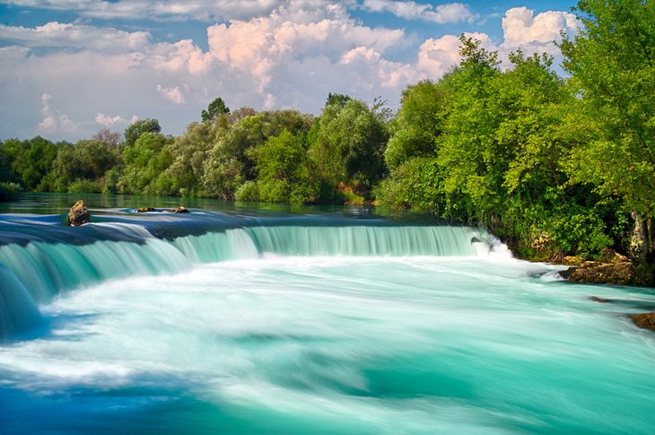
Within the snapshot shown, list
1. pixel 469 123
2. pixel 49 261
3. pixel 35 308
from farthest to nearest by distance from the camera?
1. pixel 469 123
2. pixel 49 261
3. pixel 35 308

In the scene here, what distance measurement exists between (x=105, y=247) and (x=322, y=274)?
20.9 ft

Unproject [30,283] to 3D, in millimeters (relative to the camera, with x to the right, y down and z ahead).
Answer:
(-6016, 1347, 11188)

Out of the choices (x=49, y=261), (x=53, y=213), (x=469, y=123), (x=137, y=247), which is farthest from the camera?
(x=53, y=213)

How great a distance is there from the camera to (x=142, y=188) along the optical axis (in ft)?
212

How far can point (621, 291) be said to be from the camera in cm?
1481

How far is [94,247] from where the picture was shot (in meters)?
14.3

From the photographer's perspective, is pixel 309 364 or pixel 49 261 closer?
pixel 309 364

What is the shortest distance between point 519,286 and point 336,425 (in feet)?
36.0

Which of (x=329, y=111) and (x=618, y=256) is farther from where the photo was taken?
(x=329, y=111)

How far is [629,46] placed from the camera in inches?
580

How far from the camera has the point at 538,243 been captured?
20.0 meters

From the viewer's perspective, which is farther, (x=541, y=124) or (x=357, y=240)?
(x=357, y=240)

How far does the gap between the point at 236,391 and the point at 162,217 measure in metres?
17.2

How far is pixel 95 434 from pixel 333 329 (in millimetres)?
5432

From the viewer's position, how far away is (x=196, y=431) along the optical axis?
601 centimetres

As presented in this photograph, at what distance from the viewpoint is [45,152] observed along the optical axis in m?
76.6

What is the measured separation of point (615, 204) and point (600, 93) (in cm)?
548

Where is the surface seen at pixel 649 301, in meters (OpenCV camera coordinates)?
(7.96, 2.09, 13.65)

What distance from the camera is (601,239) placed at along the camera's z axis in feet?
56.9

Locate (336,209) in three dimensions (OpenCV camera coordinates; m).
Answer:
(0.58, -0.55, 37.72)

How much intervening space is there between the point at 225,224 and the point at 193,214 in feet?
17.0

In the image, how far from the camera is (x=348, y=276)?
17.0 m
